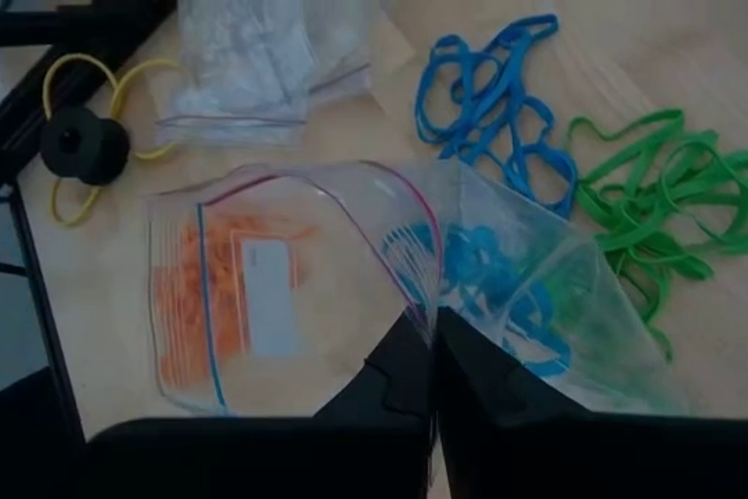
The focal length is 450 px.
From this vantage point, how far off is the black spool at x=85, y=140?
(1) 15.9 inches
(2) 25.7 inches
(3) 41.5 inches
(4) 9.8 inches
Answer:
1
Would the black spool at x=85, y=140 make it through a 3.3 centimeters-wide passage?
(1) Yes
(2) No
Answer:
2
